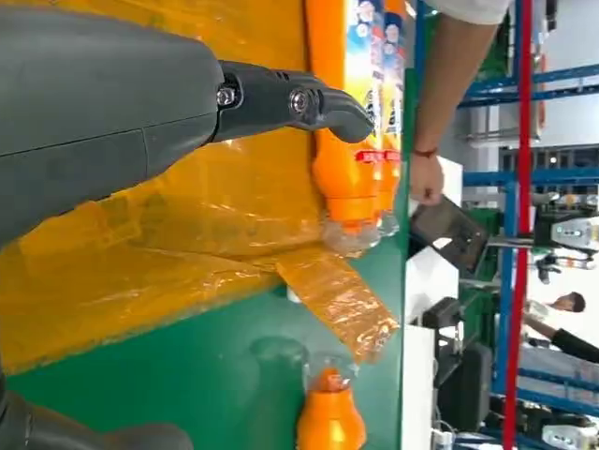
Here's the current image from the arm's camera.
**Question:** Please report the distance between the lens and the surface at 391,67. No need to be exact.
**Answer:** Maybe 44 centimeters.

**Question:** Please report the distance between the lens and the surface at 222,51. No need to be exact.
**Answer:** Maybe 32 centimeters.

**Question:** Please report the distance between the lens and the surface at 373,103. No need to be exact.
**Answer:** Maybe 41 centimeters.

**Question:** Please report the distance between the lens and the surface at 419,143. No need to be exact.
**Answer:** Maybe 71 centimeters.

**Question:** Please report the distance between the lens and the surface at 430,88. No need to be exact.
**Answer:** Maybe 65 centimeters.

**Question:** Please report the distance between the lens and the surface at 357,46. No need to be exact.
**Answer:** Maybe 39 centimeters.

